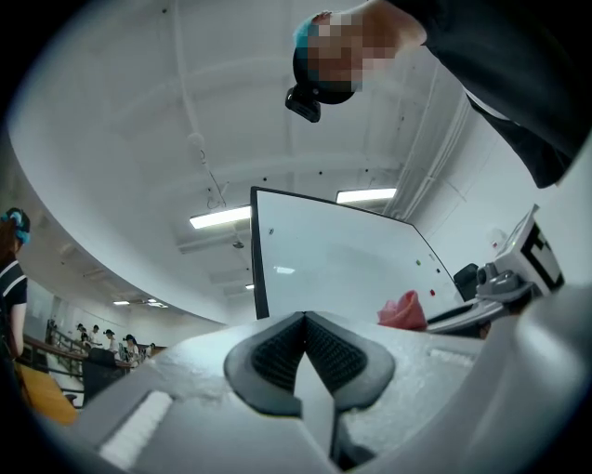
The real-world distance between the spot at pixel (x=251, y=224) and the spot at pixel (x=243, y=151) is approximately 2.32 meters.
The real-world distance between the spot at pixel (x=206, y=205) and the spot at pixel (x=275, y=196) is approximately 2.77 meters.
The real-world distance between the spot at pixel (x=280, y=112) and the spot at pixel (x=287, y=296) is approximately 2.51 meters.
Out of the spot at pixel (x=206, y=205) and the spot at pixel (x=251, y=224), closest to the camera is the spot at pixel (x=251, y=224).
